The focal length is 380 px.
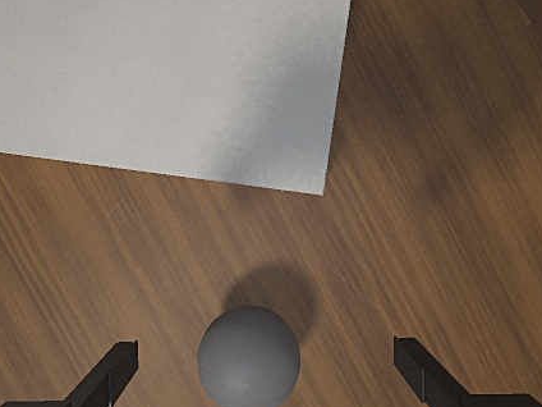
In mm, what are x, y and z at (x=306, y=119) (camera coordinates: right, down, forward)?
(18, -43, 195)

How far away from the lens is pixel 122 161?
19.7cm

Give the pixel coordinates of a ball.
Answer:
(248, 361)

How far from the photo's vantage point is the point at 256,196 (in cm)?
23.5

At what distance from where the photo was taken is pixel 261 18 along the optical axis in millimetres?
192

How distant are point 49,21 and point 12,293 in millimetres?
166

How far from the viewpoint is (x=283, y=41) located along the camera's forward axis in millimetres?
193

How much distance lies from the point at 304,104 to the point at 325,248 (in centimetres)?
9.1

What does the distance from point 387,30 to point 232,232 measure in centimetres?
15.4

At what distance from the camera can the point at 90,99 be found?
19.5 centimetres

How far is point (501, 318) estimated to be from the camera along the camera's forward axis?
240 millimetres

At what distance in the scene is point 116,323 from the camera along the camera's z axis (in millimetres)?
240

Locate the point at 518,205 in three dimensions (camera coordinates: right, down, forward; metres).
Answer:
(0.150, 0.001, 0.236)

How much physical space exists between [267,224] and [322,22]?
0.117 m

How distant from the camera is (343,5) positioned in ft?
0.629
